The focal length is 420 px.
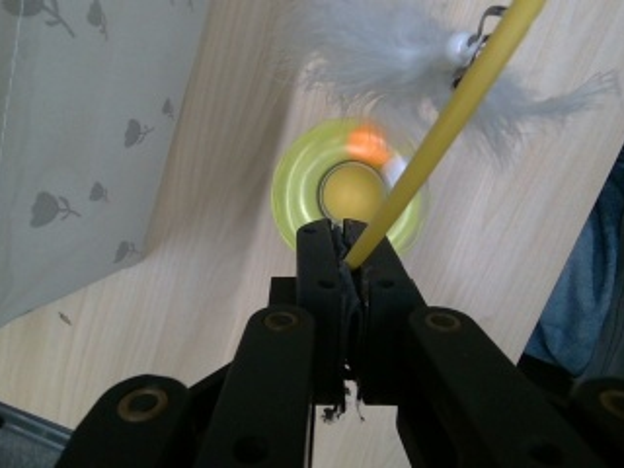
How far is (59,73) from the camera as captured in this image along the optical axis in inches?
7.36

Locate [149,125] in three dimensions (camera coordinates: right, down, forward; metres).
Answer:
(-0.111, -0.074, 0.284)

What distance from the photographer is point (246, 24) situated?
0.32 metres

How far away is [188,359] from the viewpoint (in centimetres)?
37.4

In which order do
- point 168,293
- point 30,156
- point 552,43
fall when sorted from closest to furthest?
point 30,156 → point 552,43 → point 168,293

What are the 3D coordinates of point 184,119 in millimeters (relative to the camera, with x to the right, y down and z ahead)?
(-102, -91, 335)

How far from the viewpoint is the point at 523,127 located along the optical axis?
1.019ft

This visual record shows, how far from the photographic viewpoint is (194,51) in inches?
12.21

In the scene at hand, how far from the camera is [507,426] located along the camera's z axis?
0.170ft

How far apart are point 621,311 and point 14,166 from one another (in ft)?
1.40

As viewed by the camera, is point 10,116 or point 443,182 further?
point 443,182

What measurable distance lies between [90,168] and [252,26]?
164 mm

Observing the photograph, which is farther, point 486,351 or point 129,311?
point 129,311

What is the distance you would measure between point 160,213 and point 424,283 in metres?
0.22

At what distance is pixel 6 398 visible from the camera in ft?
1.32

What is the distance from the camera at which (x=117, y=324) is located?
37.5 centimetres

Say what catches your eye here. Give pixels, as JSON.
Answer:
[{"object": "disc", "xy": [307, 192]}]

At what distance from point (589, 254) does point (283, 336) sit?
0.36 m
